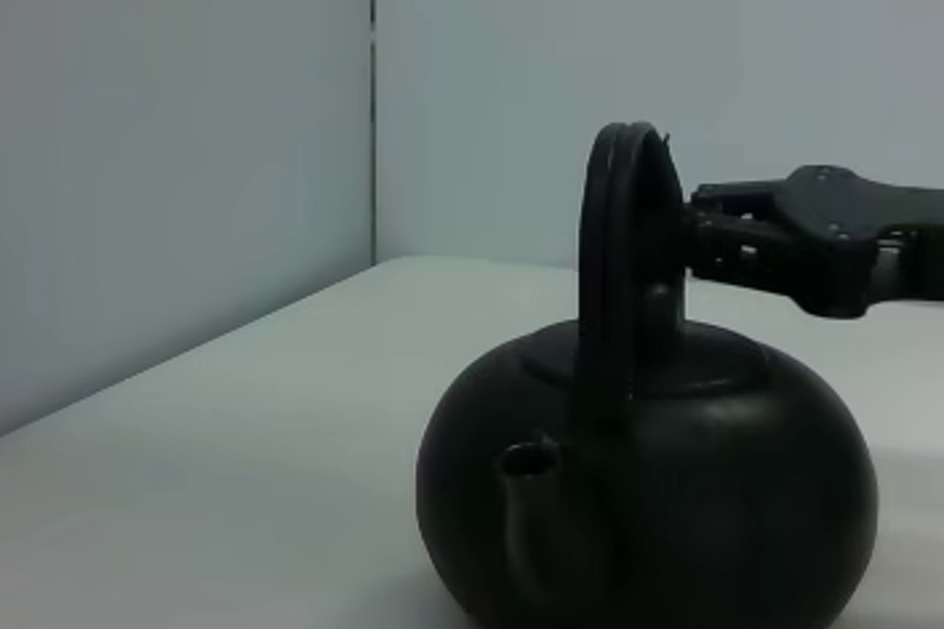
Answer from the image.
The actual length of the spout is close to 4 cm.
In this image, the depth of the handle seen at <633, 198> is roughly 45 cm.
